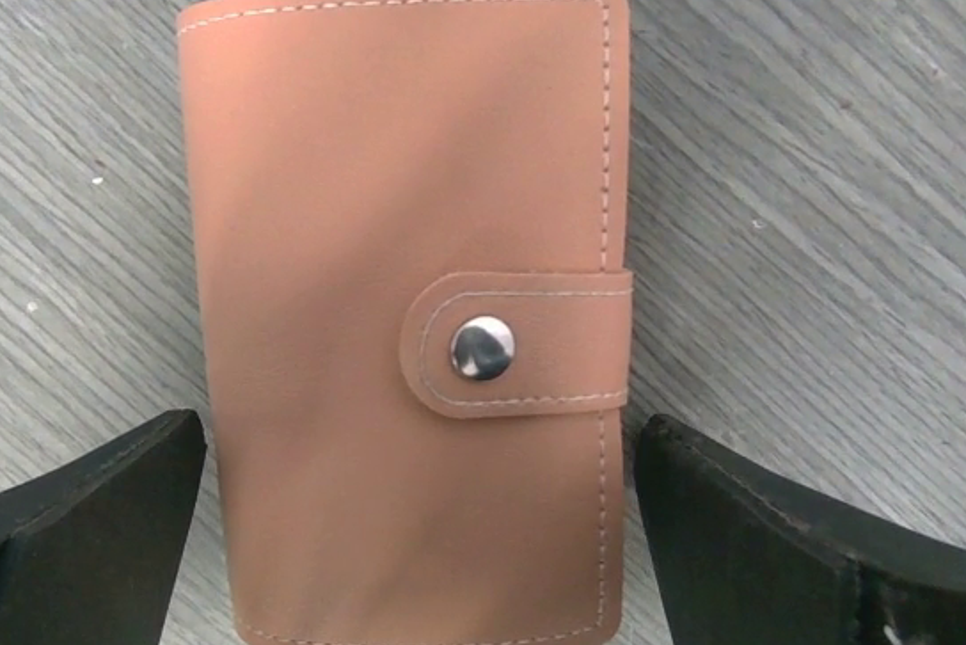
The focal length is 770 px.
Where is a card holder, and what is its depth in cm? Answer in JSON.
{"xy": [407, 107], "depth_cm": 11.0}
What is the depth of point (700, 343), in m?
0.147
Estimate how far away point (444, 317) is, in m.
0.112
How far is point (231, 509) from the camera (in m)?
0.128
